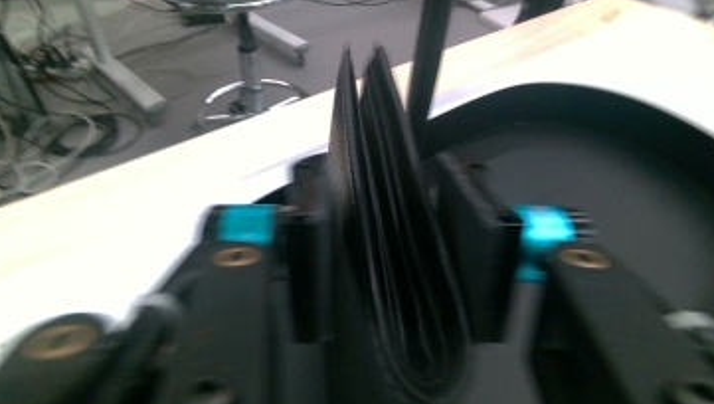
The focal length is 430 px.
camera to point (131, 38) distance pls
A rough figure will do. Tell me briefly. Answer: Looks like 1685 mm.
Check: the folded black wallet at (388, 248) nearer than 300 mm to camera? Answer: Yes.
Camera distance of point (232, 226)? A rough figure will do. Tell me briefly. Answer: That's 87 mm.
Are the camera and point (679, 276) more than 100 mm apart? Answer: Yes.
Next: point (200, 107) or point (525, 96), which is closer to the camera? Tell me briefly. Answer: Point (525, 96), it seems.
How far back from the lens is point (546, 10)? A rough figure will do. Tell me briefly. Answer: Somewhere near 1131 mm.
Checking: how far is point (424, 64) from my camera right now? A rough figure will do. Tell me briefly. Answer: It's 180 mm away.
